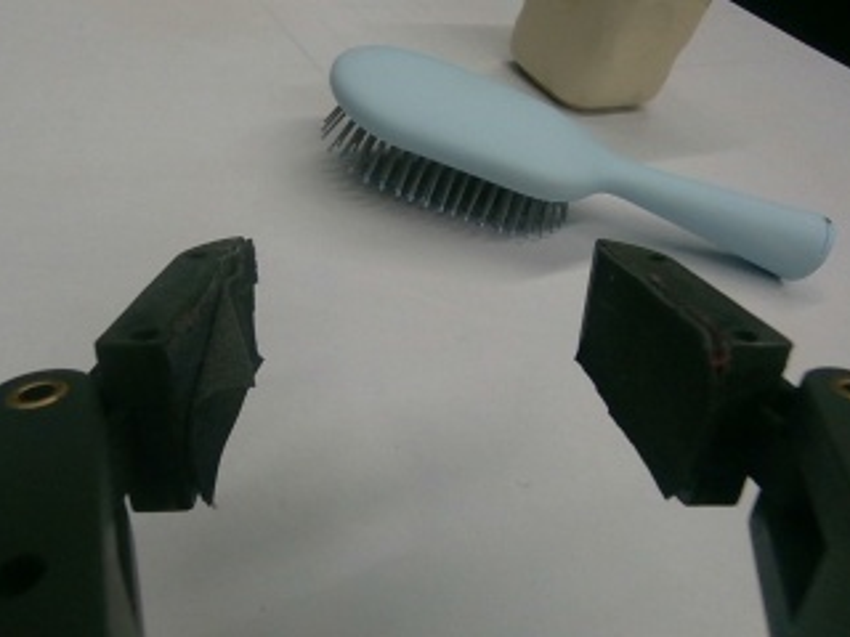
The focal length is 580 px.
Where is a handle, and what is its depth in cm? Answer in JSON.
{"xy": [779, 234], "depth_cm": 24.7}
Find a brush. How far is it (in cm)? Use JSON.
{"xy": [447, 139], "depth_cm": 21.6}
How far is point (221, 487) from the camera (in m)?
0.147
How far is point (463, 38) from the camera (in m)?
0.393
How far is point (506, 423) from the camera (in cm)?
17.9
